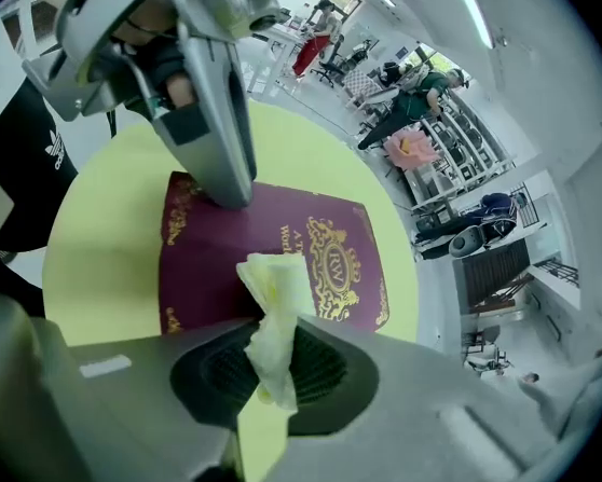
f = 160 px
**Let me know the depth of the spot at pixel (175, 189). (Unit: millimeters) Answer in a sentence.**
Along the camera's viewing axis, the spot at pixel (175, 189) is 90 mm out.

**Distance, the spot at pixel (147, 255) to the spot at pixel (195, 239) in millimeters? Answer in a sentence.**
The spot at pixel (147, 255) and the spot at pixel (195, 239) sit about 61 mm from each other.

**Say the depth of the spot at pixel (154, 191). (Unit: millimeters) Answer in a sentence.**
The camera is separated from the spot at pixel (154, 191) by 113 mm.

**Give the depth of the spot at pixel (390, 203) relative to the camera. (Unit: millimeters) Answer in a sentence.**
The spot at pixel (390, 203) is at a depth of 367 mm.

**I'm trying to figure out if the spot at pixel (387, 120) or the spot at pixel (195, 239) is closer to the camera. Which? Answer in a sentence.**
Of the spot at pixel (387, 120) and the spot at pixel (195, 239), the one in front from the camera's view is the spot at pixel (195, 239).

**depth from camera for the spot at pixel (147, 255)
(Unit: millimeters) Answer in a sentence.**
Looking through the camera, the spot at pixel (147, 255) is about 100 mm away.

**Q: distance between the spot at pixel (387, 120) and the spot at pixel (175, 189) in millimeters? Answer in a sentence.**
The direct distance between the spot at pixel (387, 120) and the spot at pixel (175, 189) works out to 2298 mm.

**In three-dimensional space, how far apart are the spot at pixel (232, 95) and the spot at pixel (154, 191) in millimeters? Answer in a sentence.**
distance from the spot at pixel (232, 95) to the spot at pixel (154, 191) is roughly 111 mm

